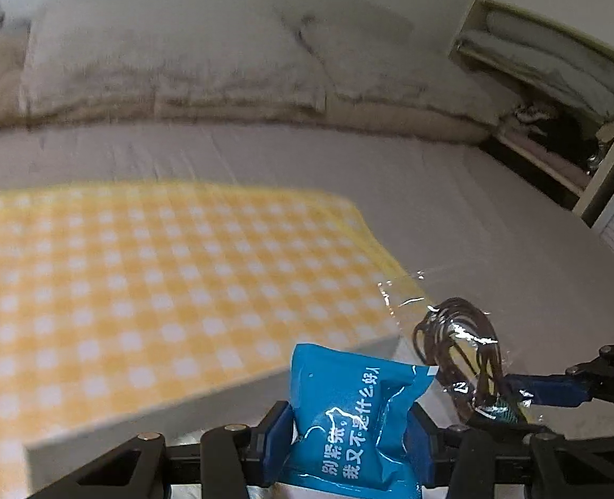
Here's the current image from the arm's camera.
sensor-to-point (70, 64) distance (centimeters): 61
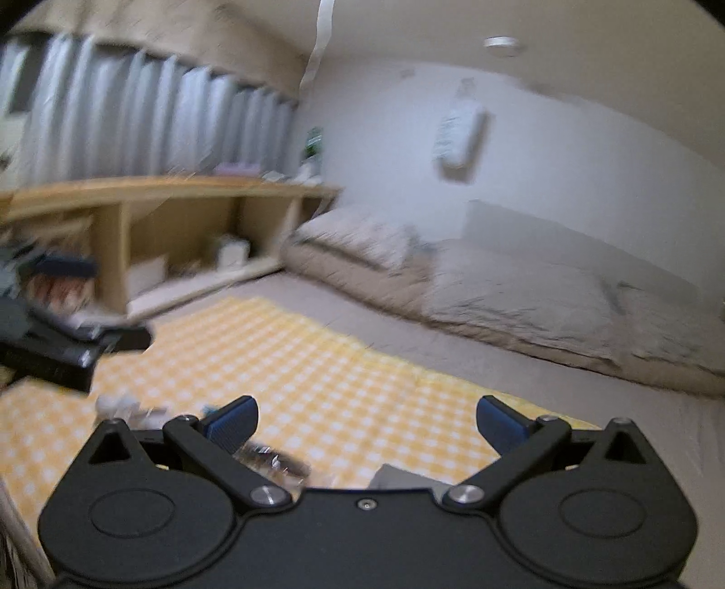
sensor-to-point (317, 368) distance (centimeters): 69
